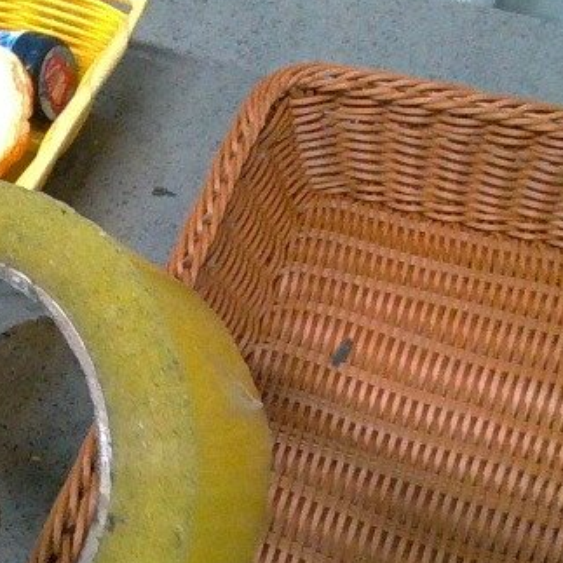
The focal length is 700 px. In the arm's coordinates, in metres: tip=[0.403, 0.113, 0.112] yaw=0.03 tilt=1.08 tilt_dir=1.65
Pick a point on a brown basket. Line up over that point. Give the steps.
Brown basket: pixel (485, 298)
Where the gripper would land: (269, 558)
Error right in the image ≈ 0.106 m
Error up in the image ≈ 0.157 m
Image right, in the arm's axes = (cos(yaw), sin(yaw)) = (cos(0.03), sin(0.03)) = (1.000, 0.030)
Image up, in the arm's axes = (-sin(yaw), cos(yaw)) = (-0.030, 1.000)
Move = error right * image right + error up * image up = 0.106 * (1.000, 0.030) + 0.157 * (-0.030, 1.000) = (0.101, 0.160) m
New position = tip + move = (0.403, 0.113) + (0.101, 0.160) = (0.504, 0.273) m
Length of the move = sqrt(0.101^2 + 0.160^2) = 0.189 m
Lined up already (within 0.02 m)? 0.189 >= 0.02, so no
